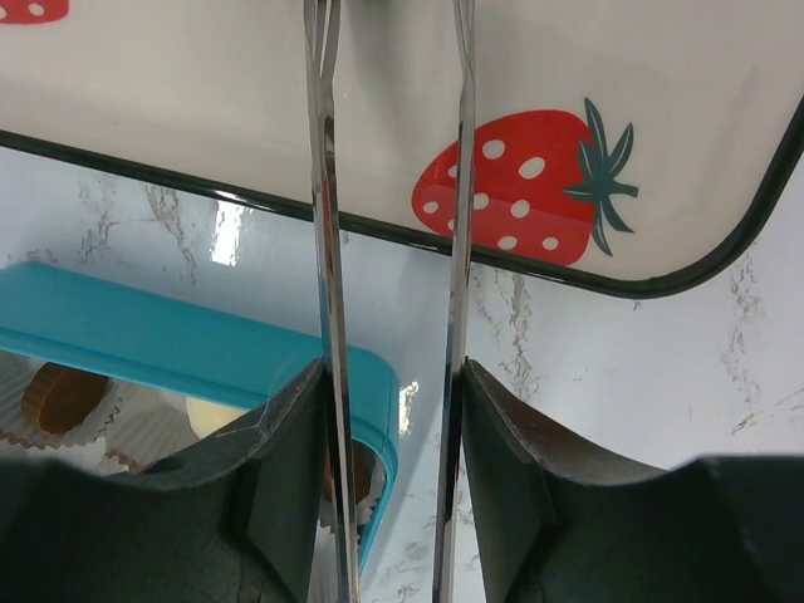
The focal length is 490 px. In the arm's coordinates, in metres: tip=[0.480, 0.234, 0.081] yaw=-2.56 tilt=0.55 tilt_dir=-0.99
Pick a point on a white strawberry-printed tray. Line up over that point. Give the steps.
White strawberry-printed tray: at (641, 131)
Going straight down, the gripper lands at: (394, 303)
Error right in the picture ~ 0.092 m
Error up in the picture ~ 0.070 m
Picture right, in the arm's axes = (cos(yaw), sin(yaw)) = (cos(-2.56), sin(-2.56)) = (-0.836, -0.549)
Picture up, in the arm's axes = (-sin(yaw), cos(yaw)) = (0.549, -0.836)
Move = error right * picture right + error up * picture up = 0.092 * (-0.836, -0.549) + 0.070 * (0.549, -0.836) = (-0.038, -0.109) m
Target = tip + move = (0.480, 0.234) + (-0.038, -0.109) = (0.442, 0.125) m
Length of the move = sqrt((-0.038)**2 + (-0.109)**2) = 0.115 m
Lined up before moving (within 0.02 m)? 0.115 >= 0.02, so no
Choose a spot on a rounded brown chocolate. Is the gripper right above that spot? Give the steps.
Rounded brown chocolate: at (63, 395)
Going straight down, the gripper lands at: (394, 303)
Error right in the picture ~ -0.137 m
Error up in the picture ~ -0.032 m
Picture right, in the arm's axes = (cos(yaw), sin(yaw)) = (cos(-2.56), sin(-2.56)) = (-0.836, -0.549)
Picture up, in the arm's axes = (-sin(yaw), cos(yaw)) = (0.549, -0.836)
Move = error right * picture right + error up * picture up = -0.137 * (-0.836, -0.549) + (-0.032) * (0.549, -0.836) = (0.097, 0.102) m
Target = tip + move = (0.480, 0.234) + (0.097, 0.102) = (0.577, 0.336) m
Length of the move = sqrt(0.097**2 + 0.102**2) = 0.141 m
Lined up (within 0.02 m)? 0.141 >= 0.02, so no
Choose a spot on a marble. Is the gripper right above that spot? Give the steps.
Marble: at (680, 377)
Going straight down, the gripper lands at: (394, 303)
Error right in the picture ~ 0.130 m
Error up in the picture ~ -0.037 m
Picture right, in the arm's axes = (cos(yaw), sin(yaw)) = (cos(-2.56), sin(-2.56)) = (-0.836, -0.549)
Picture up, in the arm's axes = (-sin(yaw), cos(yaw)) = (0.549, -0.836)
Move = error right * picture right + error up * picture up = 0.130 * (-0.836, -0.549) + (-0.037) * (0.549, -0.836) = (-0.129, -0.040) m
Target = tip + move = (0.480, 0.234) + (-0.129, -0.040) = (0.351, 0.194) m
Length of the move = sqrt((-0.129)**2 + (-0.040)**2) = 0.135 m
Lined up (within 0.02 m)? 0.135 >= 0.02, so no
